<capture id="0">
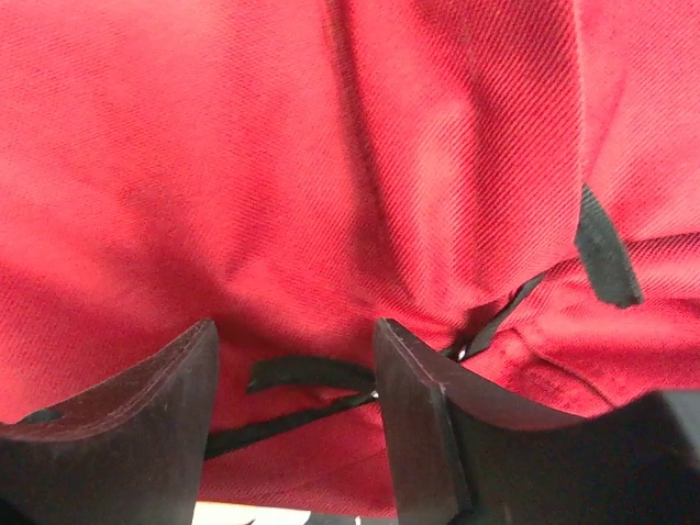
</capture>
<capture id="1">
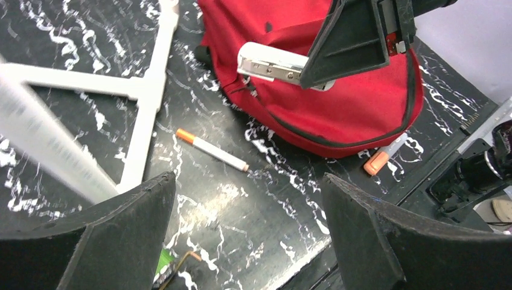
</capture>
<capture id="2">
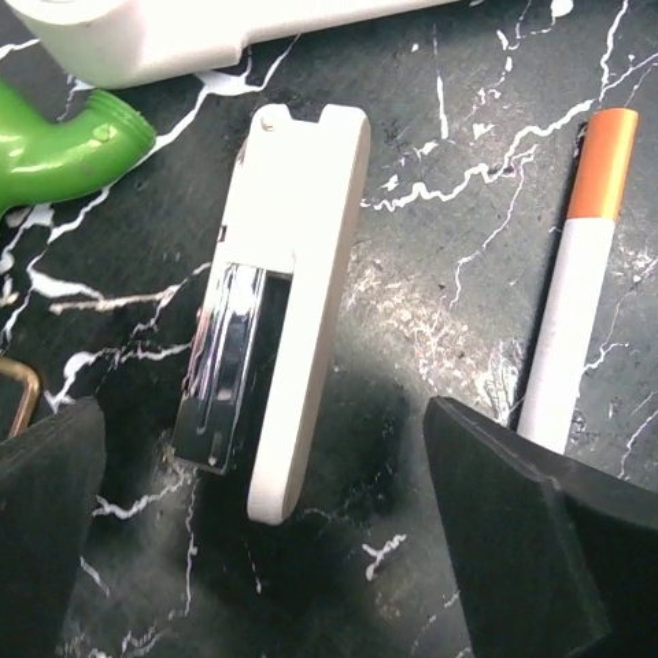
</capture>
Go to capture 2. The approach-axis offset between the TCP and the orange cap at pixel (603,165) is 5.4 centimetres.
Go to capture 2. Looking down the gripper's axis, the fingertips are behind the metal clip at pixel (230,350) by 1.0 centimetres.
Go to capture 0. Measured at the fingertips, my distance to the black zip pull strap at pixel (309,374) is 1.6 centimetres.
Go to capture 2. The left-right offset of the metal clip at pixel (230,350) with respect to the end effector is 0.9 centimetres left.
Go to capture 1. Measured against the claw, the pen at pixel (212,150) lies left.
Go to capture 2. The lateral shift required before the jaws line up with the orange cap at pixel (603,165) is 9.1 centimetres right.
